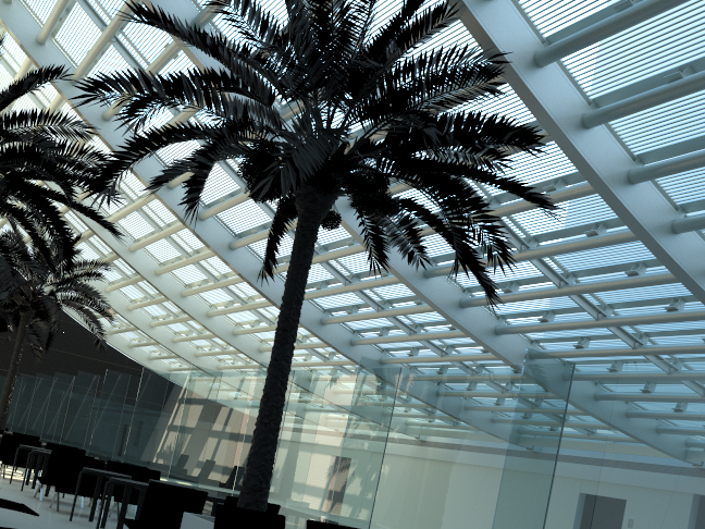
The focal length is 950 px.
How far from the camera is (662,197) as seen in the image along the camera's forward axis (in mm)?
12333

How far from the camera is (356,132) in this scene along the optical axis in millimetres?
16003

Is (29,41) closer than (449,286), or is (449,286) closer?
(449,286)

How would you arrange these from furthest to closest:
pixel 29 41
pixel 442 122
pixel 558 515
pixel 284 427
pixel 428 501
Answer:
pixel 29 41 → pixel 284 427 → pixel 442 122 → pixel 428 501 → pixel 558 515

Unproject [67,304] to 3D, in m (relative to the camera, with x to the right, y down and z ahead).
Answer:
(-8.19, 1.19, 27.88)

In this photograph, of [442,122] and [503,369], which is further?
[442,122]

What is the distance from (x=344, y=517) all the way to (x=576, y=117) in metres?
5.58

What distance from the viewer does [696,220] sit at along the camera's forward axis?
12007 mm

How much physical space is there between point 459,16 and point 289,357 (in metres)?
4.37

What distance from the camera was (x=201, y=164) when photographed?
352 inches

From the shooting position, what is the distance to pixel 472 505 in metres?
8.41

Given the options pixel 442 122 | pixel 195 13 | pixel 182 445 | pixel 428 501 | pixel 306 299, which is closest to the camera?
pixel 428 501

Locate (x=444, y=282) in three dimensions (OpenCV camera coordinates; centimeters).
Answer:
(172, 35, 1791)

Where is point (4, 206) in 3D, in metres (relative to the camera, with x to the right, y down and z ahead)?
(-5.37, -0.85, 15.26)

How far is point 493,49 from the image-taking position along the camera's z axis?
11382 mm

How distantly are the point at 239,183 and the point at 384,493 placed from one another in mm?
10920

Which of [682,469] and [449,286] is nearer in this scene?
[682,469]

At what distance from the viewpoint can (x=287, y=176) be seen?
343 inches

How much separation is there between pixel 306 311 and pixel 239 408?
9123mm

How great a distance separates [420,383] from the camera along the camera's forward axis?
32.3 ft

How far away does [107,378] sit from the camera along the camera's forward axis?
2005cm

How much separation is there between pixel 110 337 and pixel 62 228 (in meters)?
25.4

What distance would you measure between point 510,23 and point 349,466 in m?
5.42
